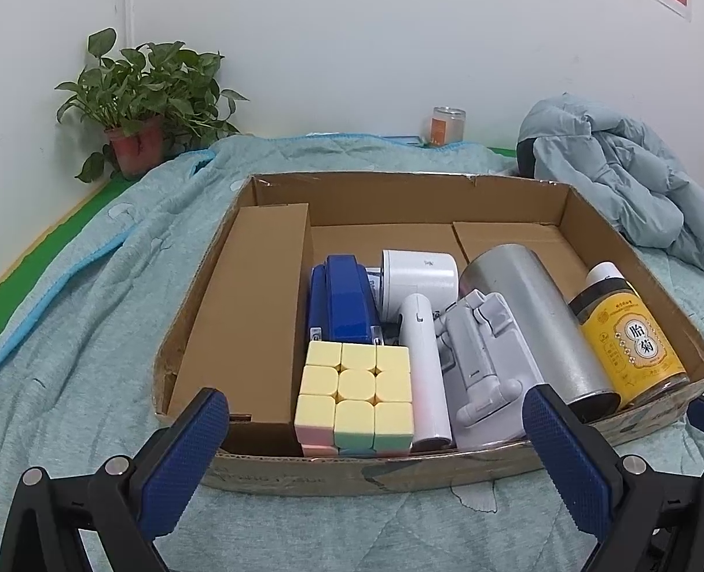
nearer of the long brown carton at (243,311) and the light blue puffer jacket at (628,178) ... the long brown carton
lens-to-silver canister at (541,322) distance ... 0.222 m
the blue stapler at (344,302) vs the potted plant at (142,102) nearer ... the blue stapler
